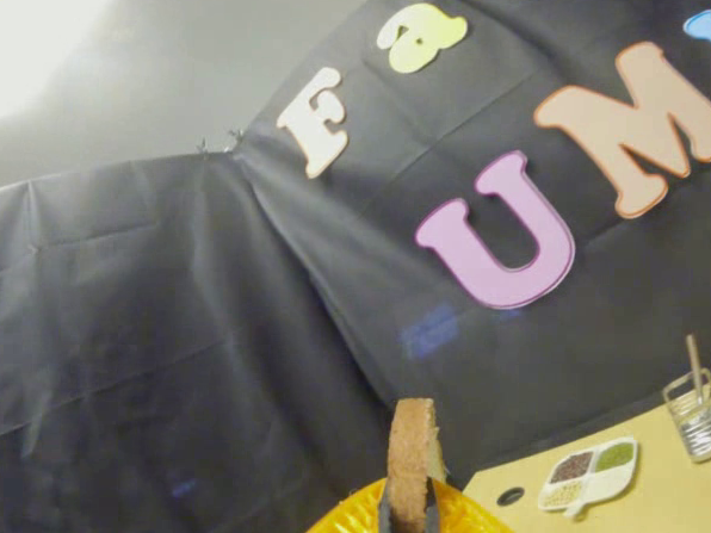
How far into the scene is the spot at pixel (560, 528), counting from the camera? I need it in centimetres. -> 36.8
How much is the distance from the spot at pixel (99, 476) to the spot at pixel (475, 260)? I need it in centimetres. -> 94.5
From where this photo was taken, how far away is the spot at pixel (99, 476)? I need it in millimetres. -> 514
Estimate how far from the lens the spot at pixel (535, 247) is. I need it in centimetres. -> 75.3
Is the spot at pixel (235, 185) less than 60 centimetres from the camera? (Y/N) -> N
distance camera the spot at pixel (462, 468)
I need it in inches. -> 34.8
